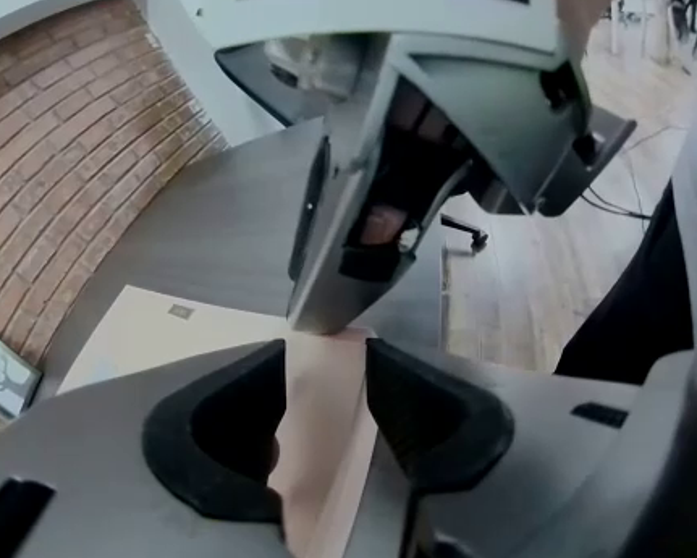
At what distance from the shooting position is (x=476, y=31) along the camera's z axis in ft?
0.106

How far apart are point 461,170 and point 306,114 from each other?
0.737 m

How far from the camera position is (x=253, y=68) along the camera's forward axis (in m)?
0.465

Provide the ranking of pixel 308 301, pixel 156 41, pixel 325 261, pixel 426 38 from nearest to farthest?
pixel 426 38
pixel 325 261
pixel 308 301
pixel 156 41

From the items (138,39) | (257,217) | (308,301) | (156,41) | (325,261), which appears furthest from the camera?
(156,41)

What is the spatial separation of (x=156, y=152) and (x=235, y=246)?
0.634m

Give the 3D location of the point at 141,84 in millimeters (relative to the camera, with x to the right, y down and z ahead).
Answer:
(-657, -588, 446)

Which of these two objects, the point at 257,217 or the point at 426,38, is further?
the point at 257,217

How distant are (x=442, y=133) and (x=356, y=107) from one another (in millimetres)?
33

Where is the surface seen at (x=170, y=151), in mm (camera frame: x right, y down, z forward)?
(-595, -406, 607)

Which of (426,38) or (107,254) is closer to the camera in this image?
(426,38)

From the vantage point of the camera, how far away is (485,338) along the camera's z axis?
85.0 centimetres

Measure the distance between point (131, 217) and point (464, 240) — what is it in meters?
1.283

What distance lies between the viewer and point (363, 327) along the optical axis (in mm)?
186

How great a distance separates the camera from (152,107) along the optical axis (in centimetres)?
50.6

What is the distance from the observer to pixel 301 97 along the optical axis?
0.618m

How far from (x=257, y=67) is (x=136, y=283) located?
0.632 metres

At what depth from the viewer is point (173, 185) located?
0.571 meters

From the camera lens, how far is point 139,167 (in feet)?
1.725

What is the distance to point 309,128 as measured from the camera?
1.412 feet

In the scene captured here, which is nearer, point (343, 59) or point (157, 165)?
point (343, 59)

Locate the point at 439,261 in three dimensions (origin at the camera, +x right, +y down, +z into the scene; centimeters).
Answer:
(7.4, -1.3, 19.4)

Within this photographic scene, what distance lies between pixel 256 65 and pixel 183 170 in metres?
0.406
